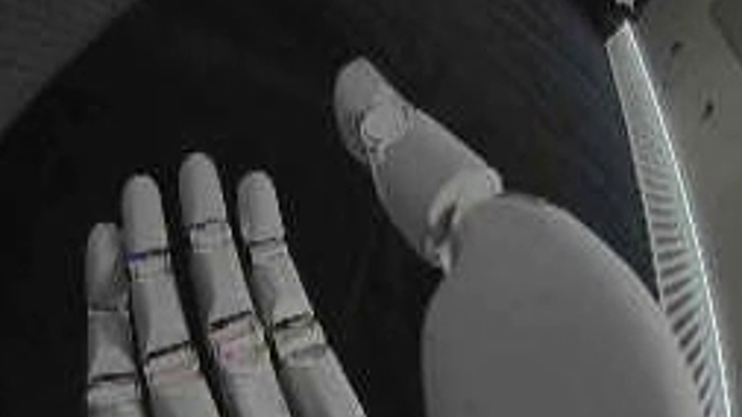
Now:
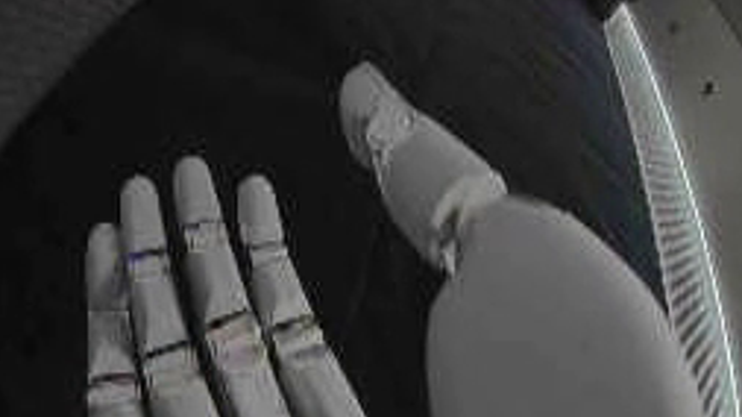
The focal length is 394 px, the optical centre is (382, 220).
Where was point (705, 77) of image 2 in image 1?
[706, 98]
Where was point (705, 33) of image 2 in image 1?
[706, 54]
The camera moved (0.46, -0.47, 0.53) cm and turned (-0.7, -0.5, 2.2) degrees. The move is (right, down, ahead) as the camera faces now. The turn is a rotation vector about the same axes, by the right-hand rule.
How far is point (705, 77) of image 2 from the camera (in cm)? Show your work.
Same point in image 1: (706, 98)
Lens distortion: too large to triangulate
Estimated depth ≈ 190.0 cm
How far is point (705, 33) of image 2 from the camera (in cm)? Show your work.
Same point in image 1: (706, 54)
Lens distortion: too large to triangulate
Estimated depth ≈ 192.0 cm
